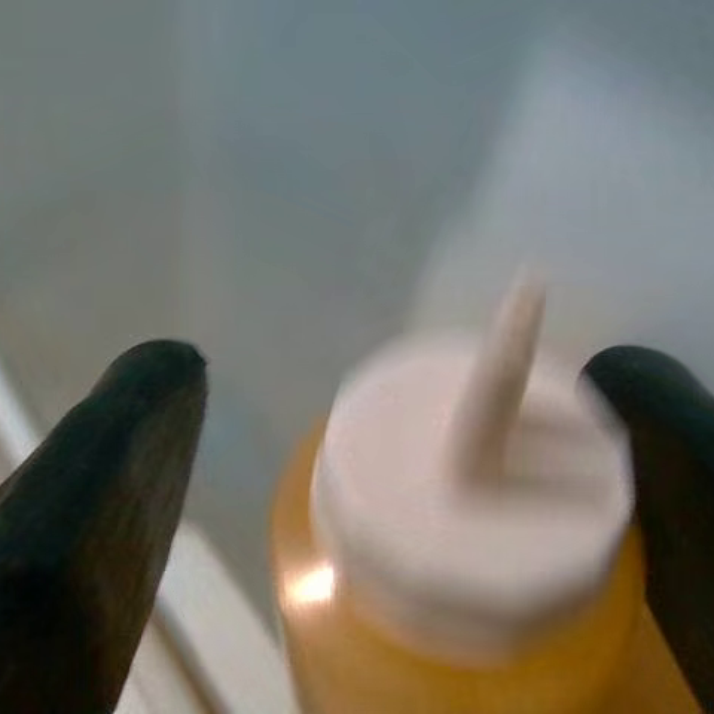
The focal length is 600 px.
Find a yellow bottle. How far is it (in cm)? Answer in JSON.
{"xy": [412, 610], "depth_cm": 6.4}
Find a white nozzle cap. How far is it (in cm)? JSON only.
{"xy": [472, 484], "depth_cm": 6.9}
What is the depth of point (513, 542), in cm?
6.5
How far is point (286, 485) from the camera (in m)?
0.082
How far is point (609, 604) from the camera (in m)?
0.071
